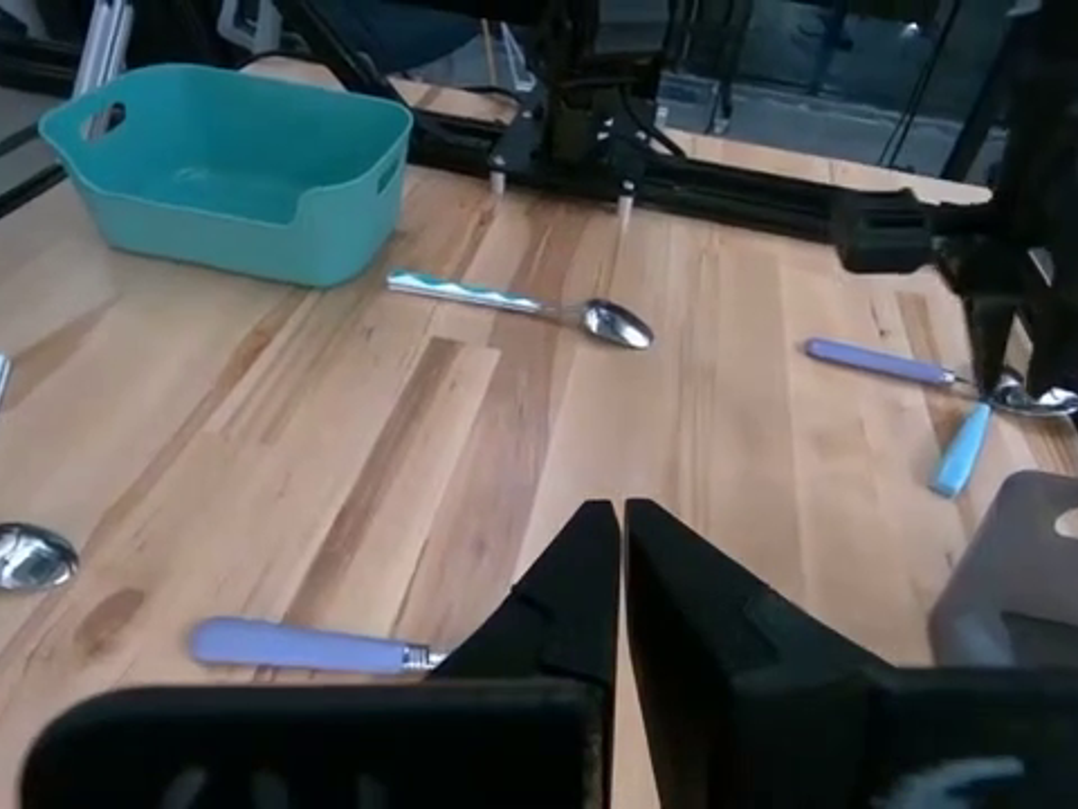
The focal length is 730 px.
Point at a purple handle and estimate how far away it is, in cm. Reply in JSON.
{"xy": [241, 641], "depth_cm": 29.0}
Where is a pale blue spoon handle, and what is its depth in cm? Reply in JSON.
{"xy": [960, 457], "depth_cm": 41.3}
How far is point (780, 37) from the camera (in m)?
3.408
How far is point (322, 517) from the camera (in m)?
0.344
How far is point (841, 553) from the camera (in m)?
0.363
